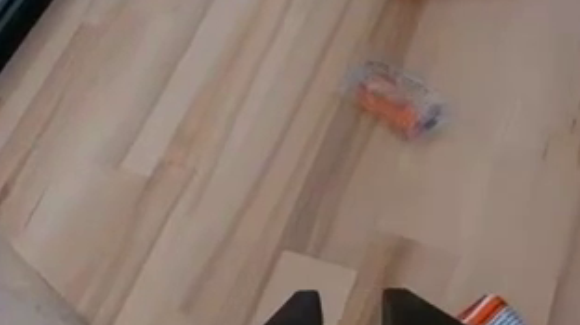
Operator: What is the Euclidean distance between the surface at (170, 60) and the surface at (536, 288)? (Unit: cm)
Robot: roughly 26.7cm
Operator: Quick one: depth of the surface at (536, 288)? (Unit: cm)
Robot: roughly 28.3cm
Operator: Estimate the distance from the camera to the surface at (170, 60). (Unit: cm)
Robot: roughly 40.8cm
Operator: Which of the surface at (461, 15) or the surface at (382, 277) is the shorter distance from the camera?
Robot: the surface at (382, 277)
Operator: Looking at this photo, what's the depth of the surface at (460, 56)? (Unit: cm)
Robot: roughly 36.5cm
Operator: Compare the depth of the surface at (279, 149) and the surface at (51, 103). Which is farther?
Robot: the surface at (51, 103)
